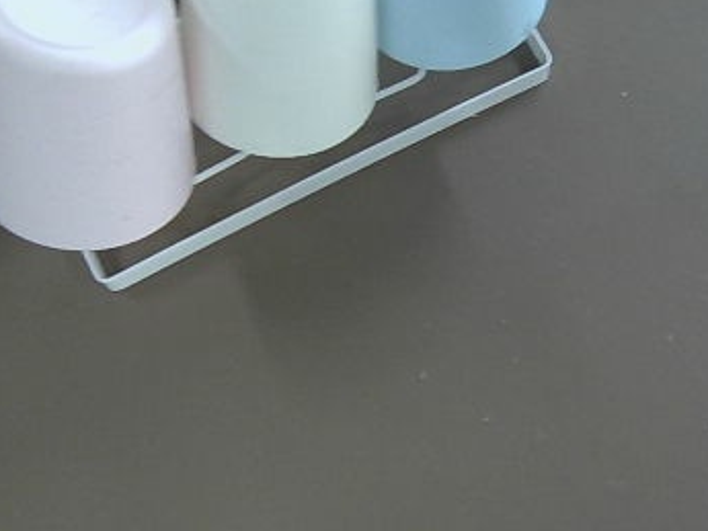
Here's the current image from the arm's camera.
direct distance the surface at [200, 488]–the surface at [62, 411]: 0.069 meters.
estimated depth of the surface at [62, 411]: 0.427 meters.
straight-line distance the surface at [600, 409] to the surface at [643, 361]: 0.029 meters.
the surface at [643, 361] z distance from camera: 0.406 meters.
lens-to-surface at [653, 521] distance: 0.385 meters.
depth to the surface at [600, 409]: 0.402 meters.
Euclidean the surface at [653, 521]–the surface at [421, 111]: 0.212 meters.
